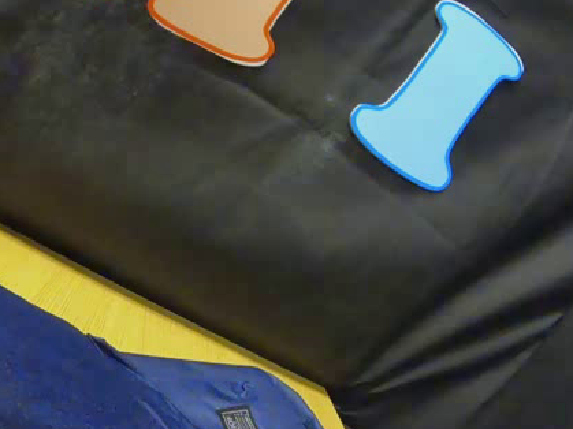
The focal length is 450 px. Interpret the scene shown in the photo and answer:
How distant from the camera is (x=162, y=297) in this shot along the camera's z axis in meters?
0.534

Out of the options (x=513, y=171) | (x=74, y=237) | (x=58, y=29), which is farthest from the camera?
(x=513, y=171)

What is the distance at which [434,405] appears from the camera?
665mm

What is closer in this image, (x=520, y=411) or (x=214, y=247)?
(x=214, y=247)

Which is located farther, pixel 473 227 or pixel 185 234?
pixel 473 227

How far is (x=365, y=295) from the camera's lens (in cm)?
59.4

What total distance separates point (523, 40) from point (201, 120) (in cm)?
51.0

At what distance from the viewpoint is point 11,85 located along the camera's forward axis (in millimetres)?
425

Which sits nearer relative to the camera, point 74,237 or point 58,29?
point 58,29

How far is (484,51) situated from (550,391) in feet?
2.071

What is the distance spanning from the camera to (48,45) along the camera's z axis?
42.0 cm

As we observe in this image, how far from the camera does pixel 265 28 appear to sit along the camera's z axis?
475 millimetres

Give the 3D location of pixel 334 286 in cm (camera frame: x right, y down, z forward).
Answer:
(6.5, 10.7, 58.0)

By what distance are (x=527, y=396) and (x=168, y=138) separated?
0.747m

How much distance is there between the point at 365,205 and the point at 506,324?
35.8cm

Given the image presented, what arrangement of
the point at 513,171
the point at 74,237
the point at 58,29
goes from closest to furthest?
the point at 58,29, the point at 74,237, the point at 513,171

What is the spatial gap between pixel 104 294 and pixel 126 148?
0.655 feet

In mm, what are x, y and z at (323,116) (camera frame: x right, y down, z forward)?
(47, -136, 522)

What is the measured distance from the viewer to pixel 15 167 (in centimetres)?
45.3

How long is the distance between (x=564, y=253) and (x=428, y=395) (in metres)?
0.371

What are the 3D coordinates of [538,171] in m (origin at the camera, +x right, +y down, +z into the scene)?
(0.394, -0.101, 0.610)

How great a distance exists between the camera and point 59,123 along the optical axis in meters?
0.450

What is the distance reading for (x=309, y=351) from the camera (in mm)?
604
